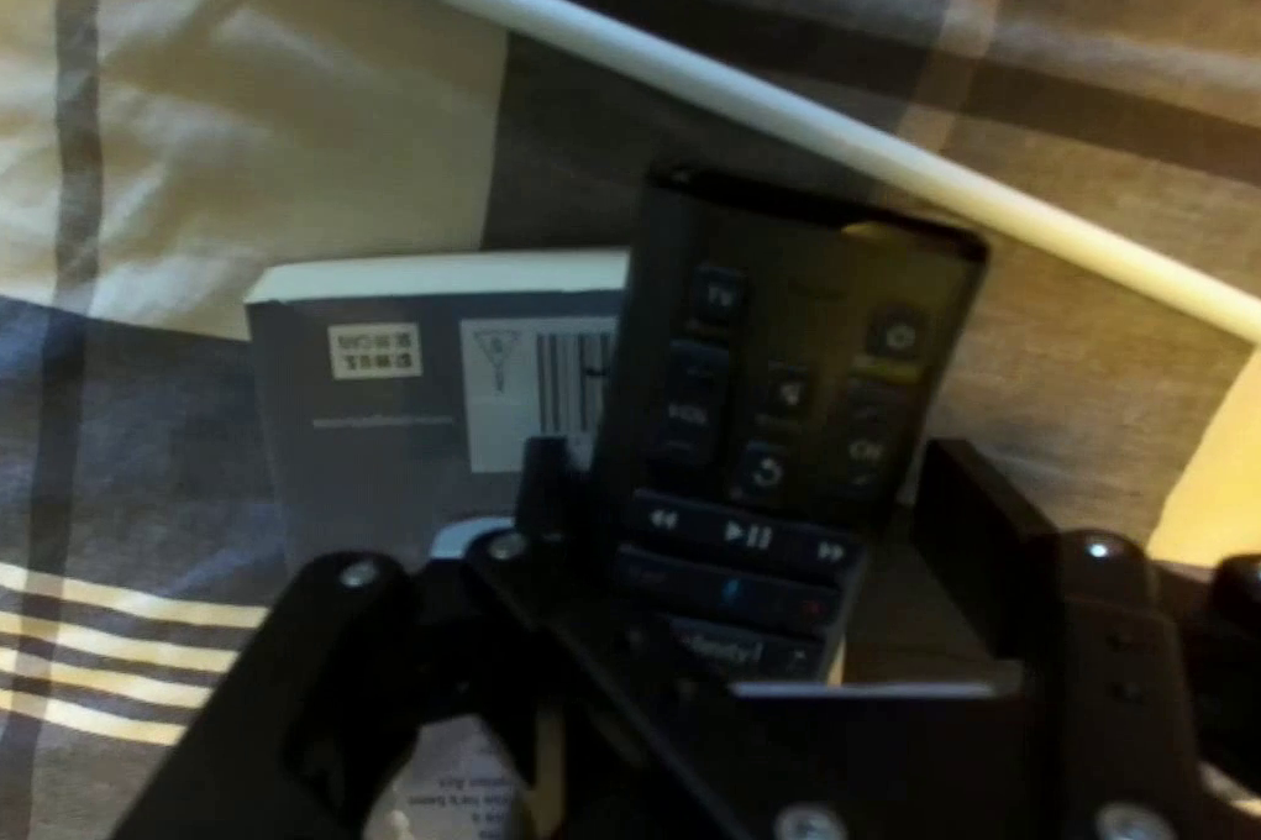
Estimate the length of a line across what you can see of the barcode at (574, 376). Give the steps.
Physical size ~ 1.8 cm
Endpoints: (574, 334), (574, 435)
Size in pixels = 435 - 334 = 101 px
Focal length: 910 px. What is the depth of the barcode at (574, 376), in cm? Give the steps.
Distance from the camera = focal length * physical size / size in pixels = 910 * 1.8 / 101 = 16.2 cm
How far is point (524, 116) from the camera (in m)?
0.164
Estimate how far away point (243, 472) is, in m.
0.189
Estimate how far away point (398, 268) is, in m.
0.163
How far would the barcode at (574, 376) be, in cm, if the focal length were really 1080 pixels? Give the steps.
Distance from the camera = focal length * physical size / size in pixels = 1080 * 1.8 / 101 = 19.2 cm
